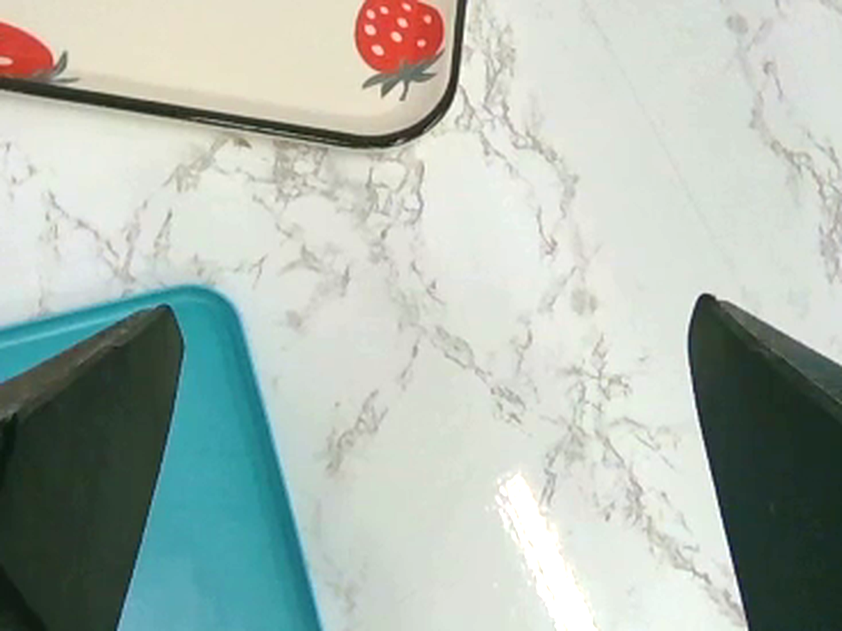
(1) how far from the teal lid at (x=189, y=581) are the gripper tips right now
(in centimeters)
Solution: approximately 25.2cm
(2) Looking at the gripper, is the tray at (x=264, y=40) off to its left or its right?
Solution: left
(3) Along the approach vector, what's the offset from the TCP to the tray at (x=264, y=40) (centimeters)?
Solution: approximately 26.5cm
